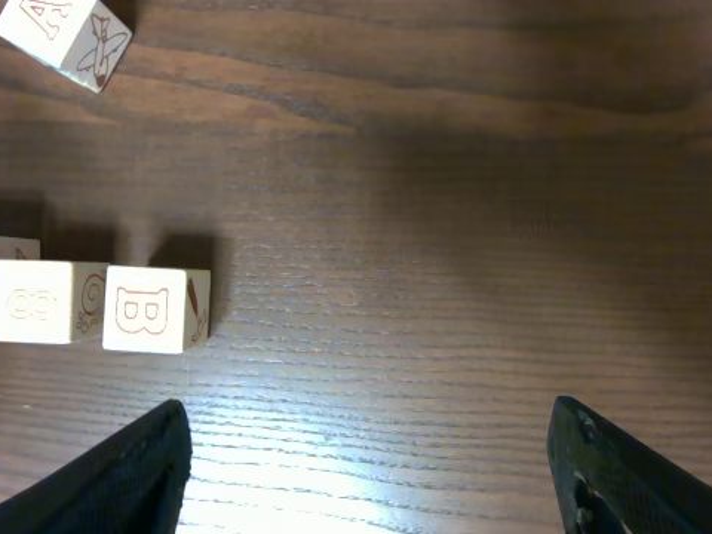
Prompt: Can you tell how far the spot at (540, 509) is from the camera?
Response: 20 centimetres, roughly.

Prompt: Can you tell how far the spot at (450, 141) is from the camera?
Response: 20 centimetres, roughly.

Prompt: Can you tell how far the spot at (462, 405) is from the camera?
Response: 20 centimetres, roughly.

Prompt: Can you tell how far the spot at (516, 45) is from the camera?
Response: 20 centimetres, roughly.

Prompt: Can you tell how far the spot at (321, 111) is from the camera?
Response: 20 centimetres, roughly.

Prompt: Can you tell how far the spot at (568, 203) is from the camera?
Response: 20 centimetres, roughly.

